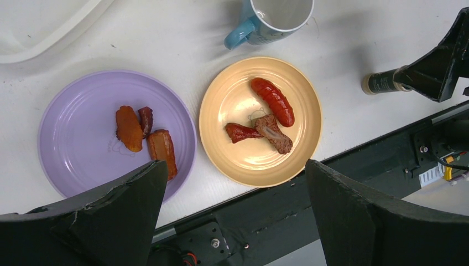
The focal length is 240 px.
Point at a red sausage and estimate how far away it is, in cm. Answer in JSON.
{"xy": [262, 87], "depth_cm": 36.3}
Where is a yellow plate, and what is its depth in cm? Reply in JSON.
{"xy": [249, 162], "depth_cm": 38.8}
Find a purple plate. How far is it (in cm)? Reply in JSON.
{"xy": [85, 159], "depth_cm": 32.8}
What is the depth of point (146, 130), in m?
0.332
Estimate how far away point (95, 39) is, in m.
0.326
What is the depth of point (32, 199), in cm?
32.3
